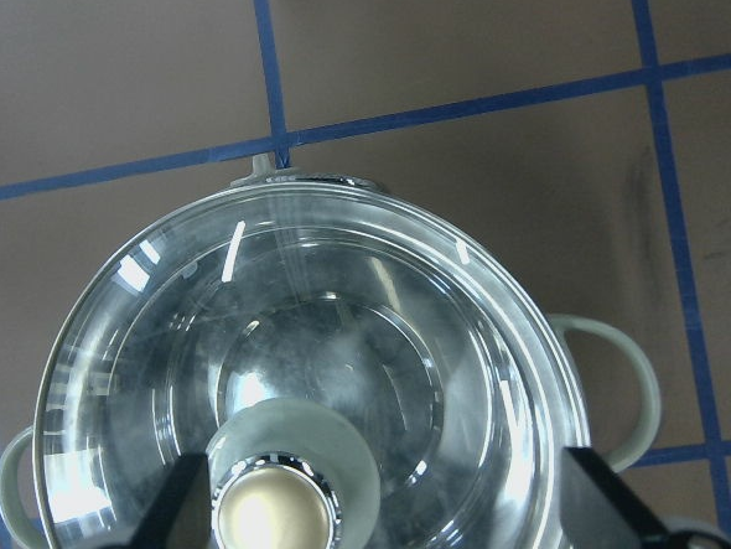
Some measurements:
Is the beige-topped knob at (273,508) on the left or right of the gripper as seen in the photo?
Left
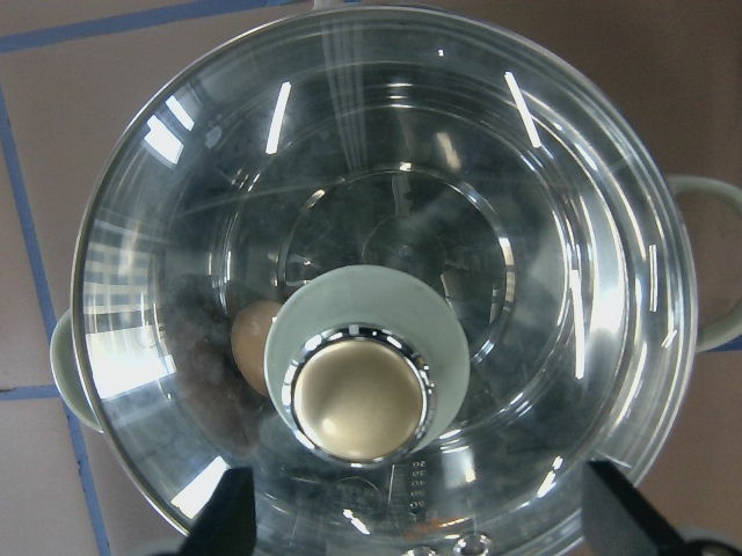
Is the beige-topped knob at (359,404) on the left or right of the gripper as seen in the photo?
Left
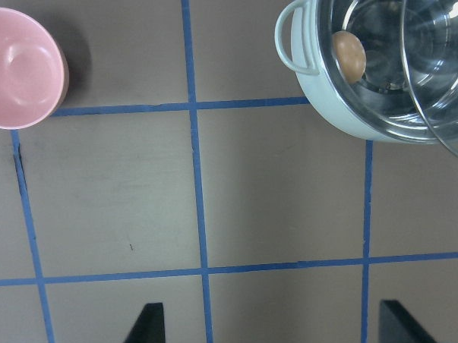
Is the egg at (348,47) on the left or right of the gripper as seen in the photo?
Right
